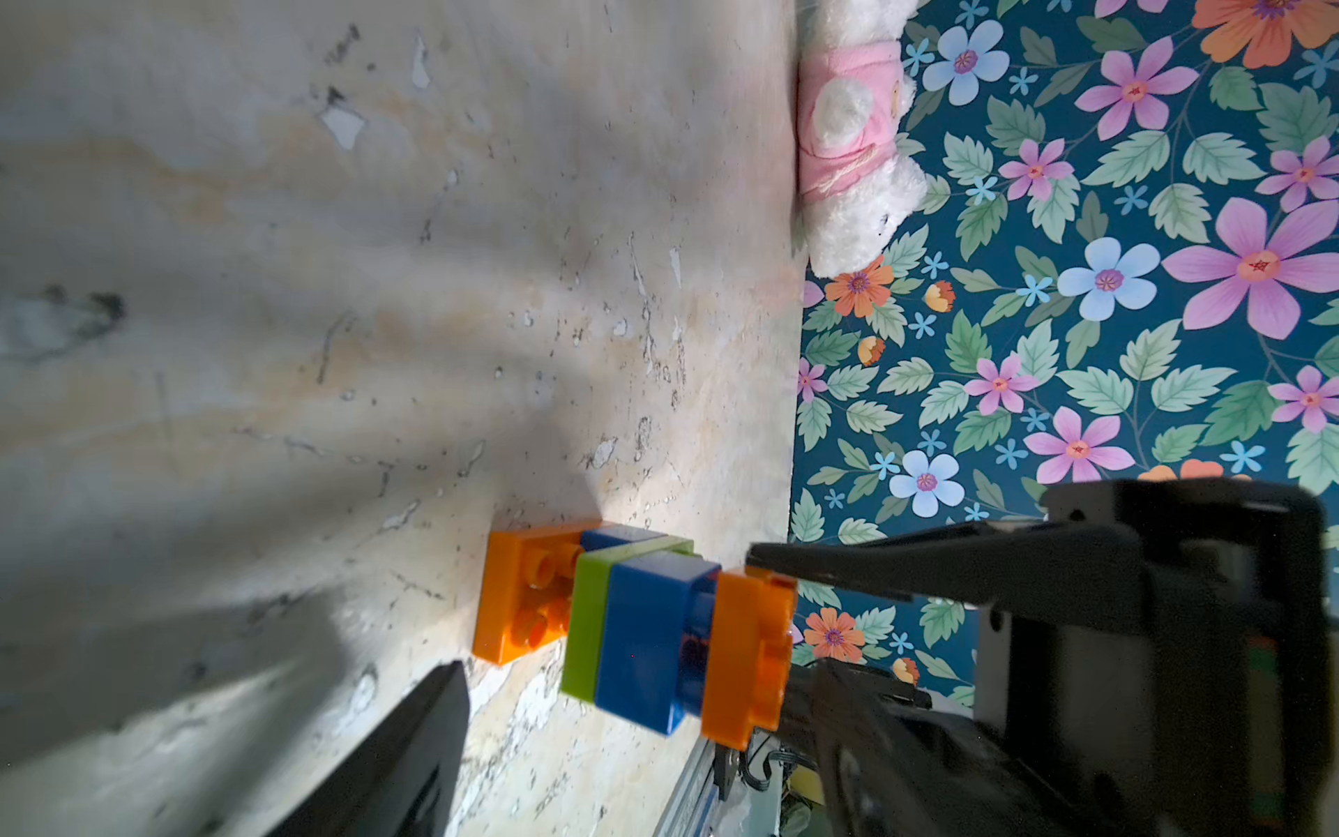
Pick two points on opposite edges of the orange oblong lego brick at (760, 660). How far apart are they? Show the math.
Actual size ≈ 1.8 cm
Edges: (708, 655), (790, 664)
Size in pixels = √((790 - 708)² + (664 - 655)²) = 82 px
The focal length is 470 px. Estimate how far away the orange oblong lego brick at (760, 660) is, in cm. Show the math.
Distance from the camera = focal length × actual size / size in pixels = 470 × 1.8 / 82 = 10.3 cm
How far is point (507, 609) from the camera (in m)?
0.125
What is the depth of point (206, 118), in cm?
6.9
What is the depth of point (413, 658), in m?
0.110
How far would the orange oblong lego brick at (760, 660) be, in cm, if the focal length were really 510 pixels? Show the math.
Distance from the camera = focal length × actual size / size in pixels = 510 × 1.8 / 82 = 11.2 cm
